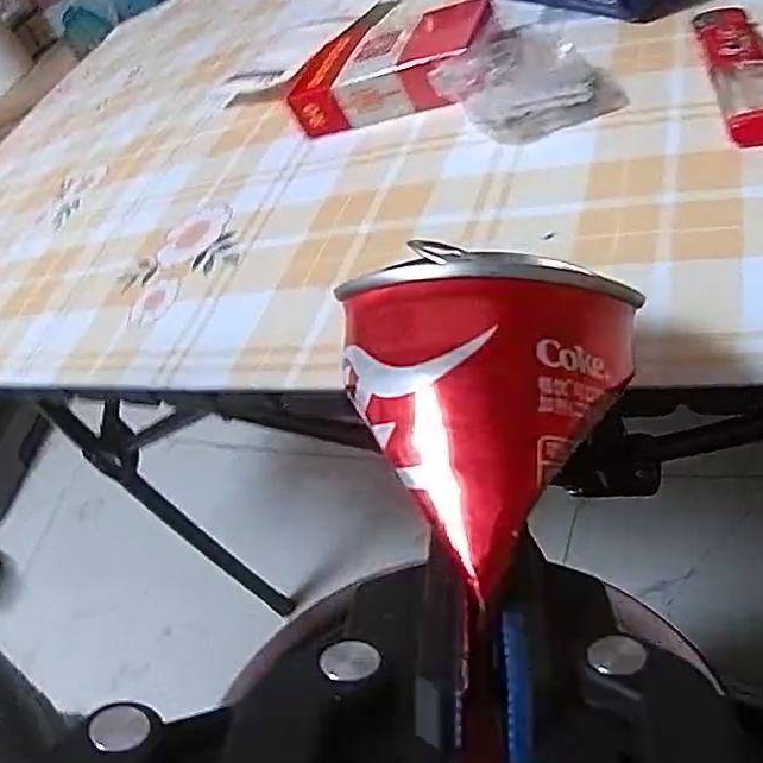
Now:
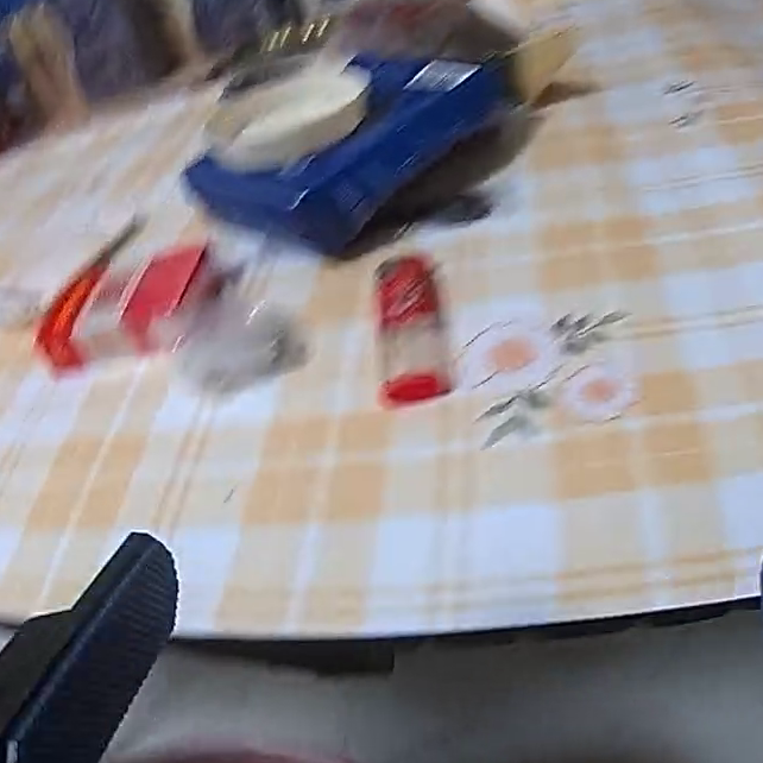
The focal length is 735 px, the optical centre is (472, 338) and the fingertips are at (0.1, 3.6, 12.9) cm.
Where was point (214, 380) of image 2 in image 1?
[516, 121]
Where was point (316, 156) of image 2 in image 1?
out of view
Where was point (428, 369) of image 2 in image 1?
out of view
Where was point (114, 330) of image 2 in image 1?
[384, 85]
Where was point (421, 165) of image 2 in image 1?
out of view
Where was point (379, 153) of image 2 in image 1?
out of view
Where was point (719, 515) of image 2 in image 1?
out of view
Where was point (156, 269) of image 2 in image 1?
[433, 19]
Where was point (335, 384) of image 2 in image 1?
[665, 126]
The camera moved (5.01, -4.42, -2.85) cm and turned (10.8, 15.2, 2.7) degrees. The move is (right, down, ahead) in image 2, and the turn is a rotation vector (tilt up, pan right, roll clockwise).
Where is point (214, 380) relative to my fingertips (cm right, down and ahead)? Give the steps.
Same point in image 1: (516, 121)
Lens distortion: small
Without the rotation = (516, 121) rotated by (-10.8, -15.2, -2.7) degrees = (313, 266)
Shift in y = 266 - 380 = -114 px
Pixels from centre = 266 - 338 = -72 px
Depth = (focal length * move down - pixels from centre * move ahead) / shift = (735 * (-4.42) - (-72) * (-2.85)) / (-114) = (-3248.7 - 205.2) / (-114) = -3453.9 / (-114) = 30.3 cm
Right of the camera: about -11.2 cm
Down from the camera: about 1.8 cm
Offset = (right, down, depth) - fingertips = (-11.2, 1.8, 30.3) - (0.1, 3.6, 12.9) = (-11.3, -1.8, 17.4) cm
Between the fingers? no
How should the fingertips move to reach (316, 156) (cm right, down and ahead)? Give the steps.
Same point in image 1: out of view, so can't triangulate
Estimated depth: about 34.6 cm
Right of the camera: about -7.6 cm
Down from the camera: about -8.9 cm
Offset = (right, down, depth) - fingertips = (-7.6, -8.9, 34.6) - (0.1, 3.6, 12.9) = (-7.7, -12.5, 21.7) cm
Between the fingers? no
